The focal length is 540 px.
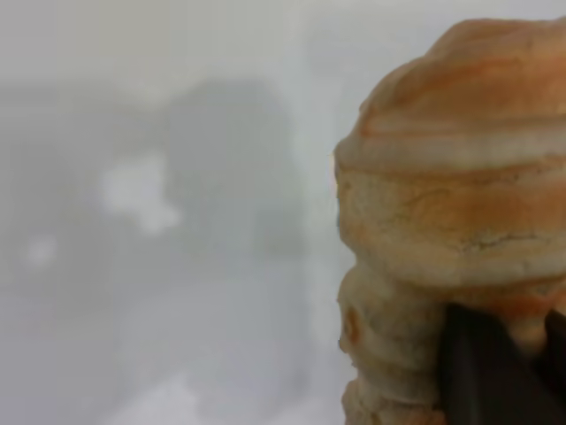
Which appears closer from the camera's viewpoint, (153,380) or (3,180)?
(3,180)

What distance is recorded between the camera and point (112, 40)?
206 mm

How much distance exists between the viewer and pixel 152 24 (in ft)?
0.692

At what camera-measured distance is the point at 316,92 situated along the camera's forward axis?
0.244 m

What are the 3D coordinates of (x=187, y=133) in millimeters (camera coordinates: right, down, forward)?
(-42, -36, 224)

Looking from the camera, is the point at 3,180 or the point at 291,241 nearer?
the point at 3,180

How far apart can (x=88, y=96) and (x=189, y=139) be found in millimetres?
41

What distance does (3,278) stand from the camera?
0.666 feet

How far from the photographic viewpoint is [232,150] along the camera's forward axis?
23.2 cm

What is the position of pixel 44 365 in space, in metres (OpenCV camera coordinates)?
(-0.095, 0.057, 0.213)

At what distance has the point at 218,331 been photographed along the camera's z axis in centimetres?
24.0

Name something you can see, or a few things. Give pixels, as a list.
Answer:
- bread (451, 221)

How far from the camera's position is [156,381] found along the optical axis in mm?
232

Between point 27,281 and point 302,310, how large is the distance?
11.8 cm

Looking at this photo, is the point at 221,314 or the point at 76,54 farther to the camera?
the point at 221,314

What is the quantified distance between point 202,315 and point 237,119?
86 millimetres

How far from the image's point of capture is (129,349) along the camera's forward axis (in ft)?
0.739

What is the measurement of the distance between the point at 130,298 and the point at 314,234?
0.087 m
